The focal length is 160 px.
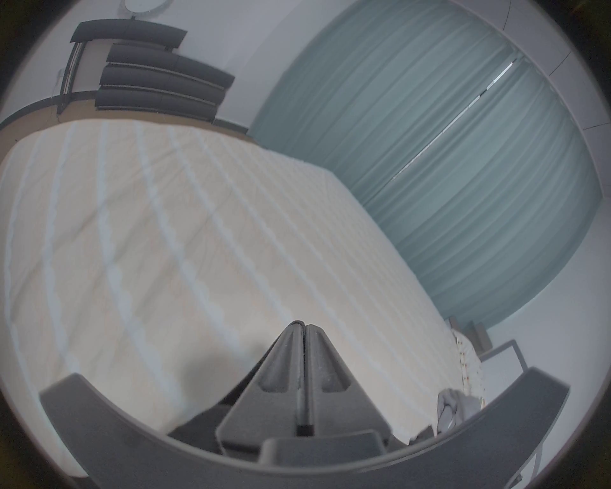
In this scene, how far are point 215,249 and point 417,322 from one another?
2.269 feet

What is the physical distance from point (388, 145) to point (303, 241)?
1252 mm

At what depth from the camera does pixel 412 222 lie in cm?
114.5

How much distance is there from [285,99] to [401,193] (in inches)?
59.67

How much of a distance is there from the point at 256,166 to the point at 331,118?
1.279m

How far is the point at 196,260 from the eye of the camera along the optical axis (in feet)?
0.571

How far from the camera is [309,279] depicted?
28.5cm

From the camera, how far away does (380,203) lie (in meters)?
1.238

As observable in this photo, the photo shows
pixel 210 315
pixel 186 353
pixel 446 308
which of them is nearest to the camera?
pixel 186 353

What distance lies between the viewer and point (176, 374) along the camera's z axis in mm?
96

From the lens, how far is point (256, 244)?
25.5cm

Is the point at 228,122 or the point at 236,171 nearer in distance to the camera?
the point at 236,171

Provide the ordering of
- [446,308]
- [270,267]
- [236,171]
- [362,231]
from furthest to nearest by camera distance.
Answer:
[446,308] → [362,231] → [236,171] → [270,267]

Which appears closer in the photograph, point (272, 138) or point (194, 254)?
point (194, 254)

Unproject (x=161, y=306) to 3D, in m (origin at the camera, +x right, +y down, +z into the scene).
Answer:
(-0.138, 0.060, 0.121)

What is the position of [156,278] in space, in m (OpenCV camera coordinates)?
(-0.152, 0.035, 0.131)

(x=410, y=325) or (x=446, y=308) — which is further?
(x=446, y=308)

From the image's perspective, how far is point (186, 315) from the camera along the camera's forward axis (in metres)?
0.134

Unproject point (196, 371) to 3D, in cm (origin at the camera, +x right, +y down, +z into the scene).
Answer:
(-9.8, 11.5, 10.9)

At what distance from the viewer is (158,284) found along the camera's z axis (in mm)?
130

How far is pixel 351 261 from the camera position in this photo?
0.434 meters

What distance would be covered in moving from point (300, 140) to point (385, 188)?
0.929 meters

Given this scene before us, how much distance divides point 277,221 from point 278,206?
2.10 inches
